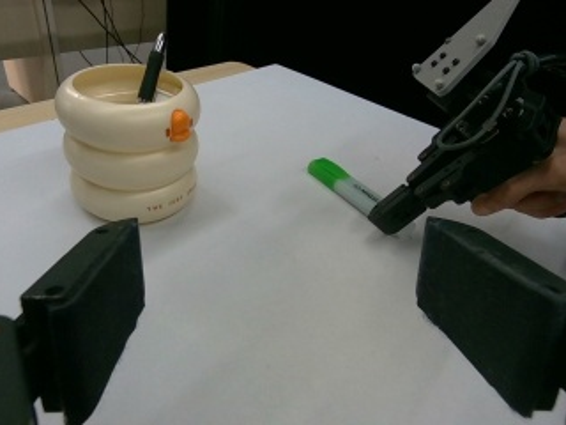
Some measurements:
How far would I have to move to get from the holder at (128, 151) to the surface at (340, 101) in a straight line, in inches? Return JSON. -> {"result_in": 15.6}
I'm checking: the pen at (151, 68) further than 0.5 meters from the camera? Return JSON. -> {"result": false}
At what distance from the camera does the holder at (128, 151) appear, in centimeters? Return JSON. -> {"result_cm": 25.4}
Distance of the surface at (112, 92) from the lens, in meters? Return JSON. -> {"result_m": 0.297}
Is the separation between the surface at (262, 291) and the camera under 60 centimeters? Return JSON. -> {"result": true}
